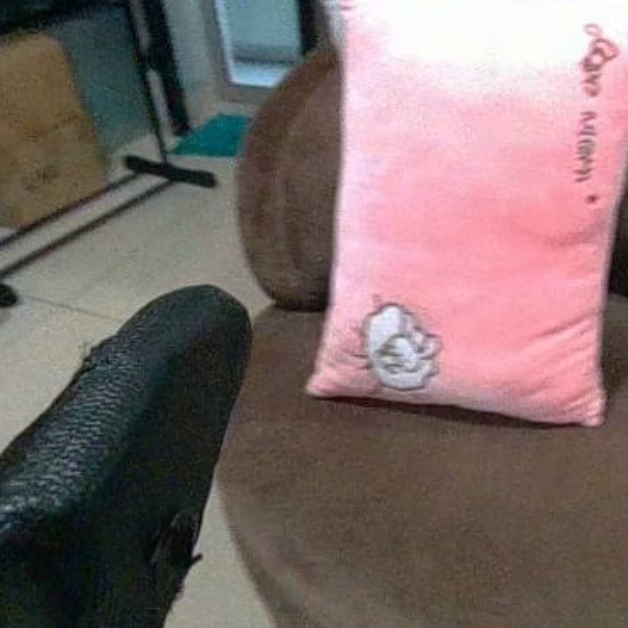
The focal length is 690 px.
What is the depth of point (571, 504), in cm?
57.1
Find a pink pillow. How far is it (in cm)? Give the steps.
Position in the image: (493, 104)
Endpoints: (342, 183), (616, 207)
Size in the image = sqrt((616 - 342)**2 + (207 - 183)**2) = 275 px
True size ~ 23.9 cm
Depth = focal length * true size / size in the image = 690 * 23.9 / 275 = 60.0 cm
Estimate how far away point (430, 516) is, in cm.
57.2
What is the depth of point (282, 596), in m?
0.604
